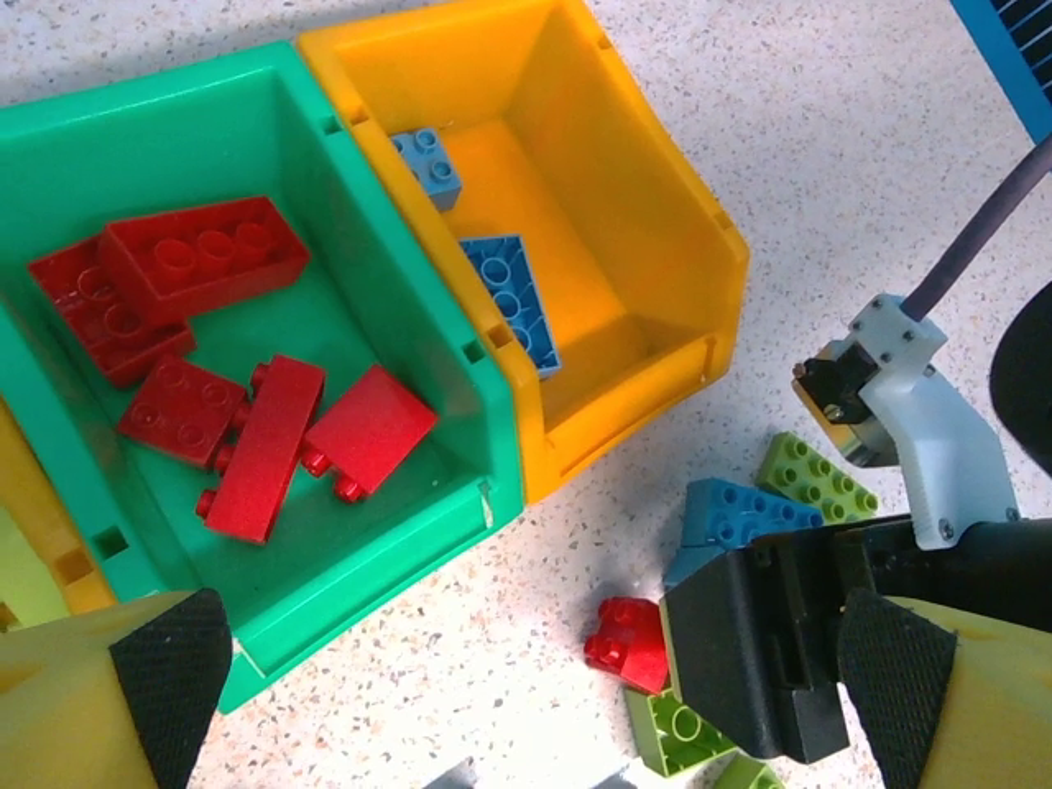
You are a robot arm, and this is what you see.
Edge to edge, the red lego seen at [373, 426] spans 3.8 centimeters.
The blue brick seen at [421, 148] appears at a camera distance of 28.0 centimeters.
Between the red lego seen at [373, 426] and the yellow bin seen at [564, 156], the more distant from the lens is the yellow bin.
